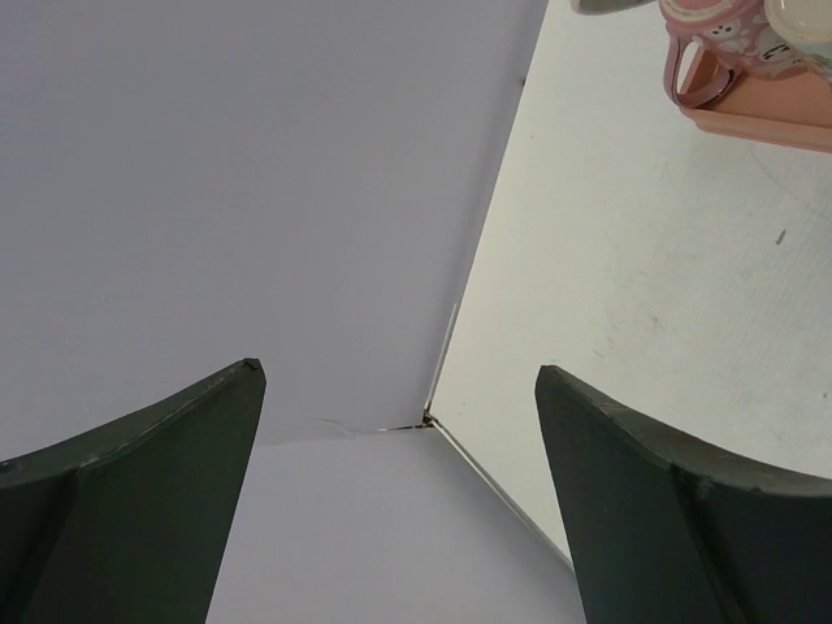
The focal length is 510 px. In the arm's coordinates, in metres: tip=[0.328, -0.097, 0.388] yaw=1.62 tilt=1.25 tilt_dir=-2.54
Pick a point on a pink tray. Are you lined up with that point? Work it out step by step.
Pink tray: pixel (787, 111)
Spot straight below the gripper: right of the image
Offset right in the image ≈ -0.040 m
Offset up in the image ≈ 0.190 m
Image right, in the arm's axes = (cos(yaw), sin(yaw)) = (cos(1.62), sin(1.62)) = (-0.049, 0.999)
Image up, in the arm's axes = (-sin(yaw), cos(yaw)) = (-0.999, -0.049)
Move = offset right × image right + offset up × image up = -0.040 × (-0.049, 0.999) + 0.190 × (-0.999, -0.049) = (-0.188, -0.049) m
Goal = tip + move = (0.328, -0.097) + (-0.188, -0.049) = (0.140, -0.146) m
Distance to move = √((-0.188)² + (-0.049)²) = 0.194 m
Lined up (within 0.02 m)? 0.194 ≥ 0.02, so no
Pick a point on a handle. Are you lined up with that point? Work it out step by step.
Handle: pixel (726, 77)
Spot straight below the gripper: right of the image
Offset right in the image ≈ -0.072 m
Offset up in the image ≈ 0.225 m
Image right, in the arm's axes = (cos(yaw), sin(yaw)) = (cos(1.62), sin(1.62)) = (-0.049, 0.999)
Image up, in the arm's axes = (-sin(yaw), cos(yaw)) = (-0.999, -0.049)
Move = offset right × image right + offset up × image up = -0.072 × (-0.049, 0.999) + 0.225 × (-0.999, -0.049) = (-0.221, -0.083) m
Goal = tip + move = (0.328, -0.097) + (-0.221, -0.083) = (0.107, -0.180) m
Distance to move = √((-0.221)² + (-0.083)²) = 0.236 m
Lined up (within 0.02 m)? 0.236 ≥ 0.02, so no
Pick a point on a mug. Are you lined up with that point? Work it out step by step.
Mug: pixel (729, 26)
Spot straight below the gripper: right of the image
Offset right in the image ≈ -0.028 m
Offset up in the image ≈ 0.213 m
Image right, in the arm's axes = (cos(yaw), sin(yaw)) = (cos(1.62), sin(1.62)) = (-0.049, 0.999)
Image up, in the arm's axes = (-sin(yaw), cos(yaw)) = (-0.999, -0.049)
Move = offset right × image right + offset up × image up = -0.028 × (-0.049, 0.999) + 0.213 × (-0.999, -0.049) = (-0.211, -0.038) m
Goal = tip + move = (0.328, -0.097) + (-0.211, -0.038) = (0.117, -0.135) m
Distance to move = √((-0.211)² + (-0.038)²) = 0.214 m
Lined up (within 0.02 m)? 0.214 ≥ 0.02, so no
